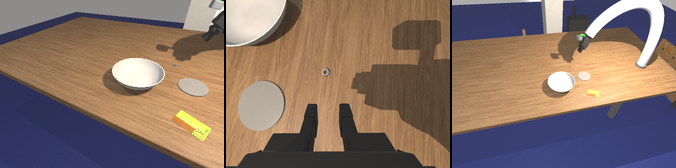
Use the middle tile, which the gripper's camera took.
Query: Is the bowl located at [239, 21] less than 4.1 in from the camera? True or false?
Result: false
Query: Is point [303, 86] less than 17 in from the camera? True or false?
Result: true
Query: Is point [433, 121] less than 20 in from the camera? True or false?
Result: true
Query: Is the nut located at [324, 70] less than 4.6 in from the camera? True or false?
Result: false
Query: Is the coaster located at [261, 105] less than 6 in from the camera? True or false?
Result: false
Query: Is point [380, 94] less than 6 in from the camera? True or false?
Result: false
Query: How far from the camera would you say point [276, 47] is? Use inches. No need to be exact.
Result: Depth: 10 in.
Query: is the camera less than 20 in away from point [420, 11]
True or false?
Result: true
